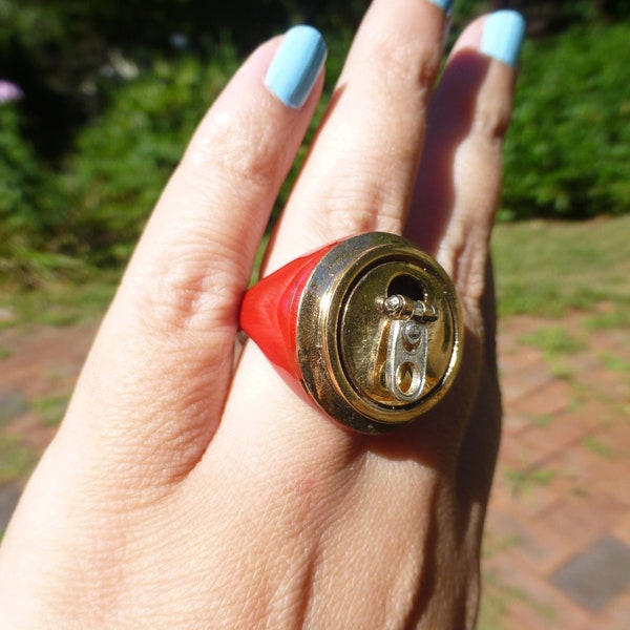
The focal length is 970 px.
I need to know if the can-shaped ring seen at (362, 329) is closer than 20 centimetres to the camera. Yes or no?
Yes

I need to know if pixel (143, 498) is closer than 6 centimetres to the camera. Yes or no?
No

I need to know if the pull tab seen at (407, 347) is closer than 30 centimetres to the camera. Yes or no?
Yes

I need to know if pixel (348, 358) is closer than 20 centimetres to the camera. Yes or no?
Yes

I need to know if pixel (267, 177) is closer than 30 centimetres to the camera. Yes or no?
Yes

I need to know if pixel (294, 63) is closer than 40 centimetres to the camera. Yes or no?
Yes

